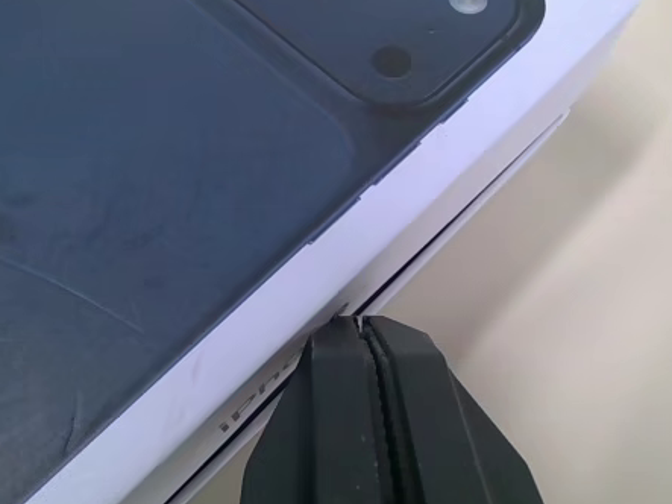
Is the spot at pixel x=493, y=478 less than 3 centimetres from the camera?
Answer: No.
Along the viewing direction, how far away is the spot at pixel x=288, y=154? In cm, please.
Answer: 9.7 centimetres.
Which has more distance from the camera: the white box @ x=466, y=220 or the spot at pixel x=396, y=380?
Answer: The white box @ x=466, y=220.
